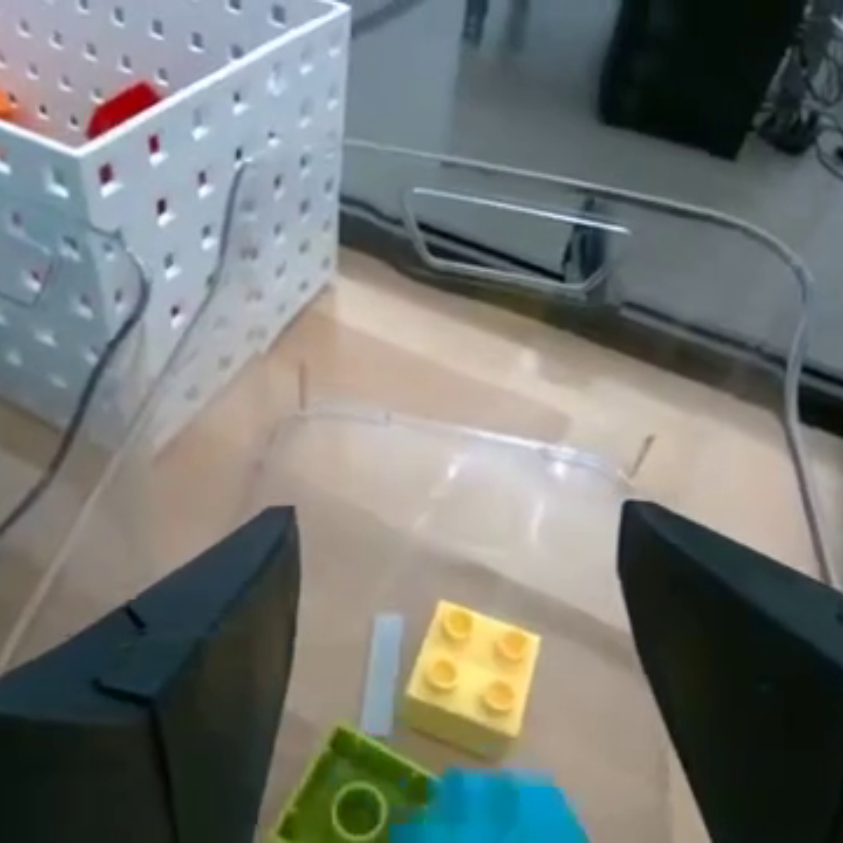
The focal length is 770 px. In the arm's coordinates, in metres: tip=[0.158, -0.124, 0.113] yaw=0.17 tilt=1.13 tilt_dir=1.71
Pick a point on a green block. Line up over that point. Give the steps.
Green block: pixel (364, 792)
Going straight down, the gripper lands at: (416, 806)
Offset right in the picture ≈ -0.014 m
Offset up in the picture ≈ 0.001 m
Picture right, in the arm's axes = (cos(yaw), sin(yaw)) = (cos(0.17), sin(0.17)) = (0.986, 0.169)
Picture up, in the arm's axes = (-sin(yaw), cos(yaw)) = (-0.169, 0.986)
Move = offset right × picture right + offset up × picture up = -0.014 × (0.986, 0.169) + 0.001 × (-0.169, 0.986) = (-0.014, -0.001) m
Target = tip + move = (0.158, -0.124) + (-0.014, -0.001) = (0.144, -0.125) m
Distance to move = √((-0.014)² + (-0.001)²) = 0.014 m
Already lined up (within 0.02 m)? 0.014 < 0.02, so yes
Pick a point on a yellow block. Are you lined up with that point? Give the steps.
Yellow block: pixel (467, 691)
Going straight down, the gripper lands at: (416, 806)
Offset right in the picture ≈ 0.015 m
Offset up in the picture ≈ 0.033 m
Picture right, in the arm's axes = (cos(yaw), sin(yaw)) = (cos(0.17), sin(0.17)) = (0.986, 0.169)
Picture up, in the arm's axes = (-sin(yaw), cos(yaw)) = (-0.169, 0.986)
Move = offset right × picture right + offset up × picture up = 0.015 × (0.986, 0.169) + 0.033 × (-0.169, 0.986) = (0.009, 0.035) m
Target = tip + move = (0.158, -0.124) + (0.009, 0.035) = (0.167, -0.089) m
Distance to move = √(0.009² + 0.035²) = 0.036 m
Lined up (within 0.02 m)? 0.036 ≥ 0.02, so no
